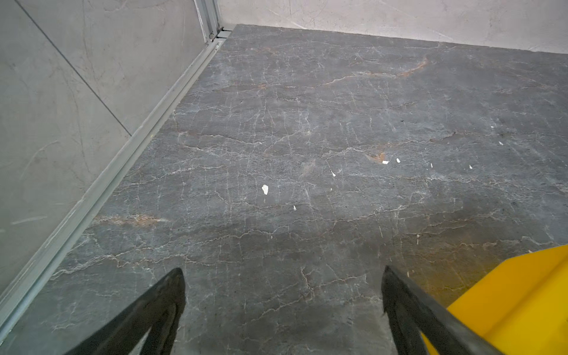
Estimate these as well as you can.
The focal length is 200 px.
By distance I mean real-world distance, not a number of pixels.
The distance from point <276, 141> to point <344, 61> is 8 inches.
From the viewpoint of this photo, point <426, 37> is 15 inches away.
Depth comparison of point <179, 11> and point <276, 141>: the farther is point <179, 11>.
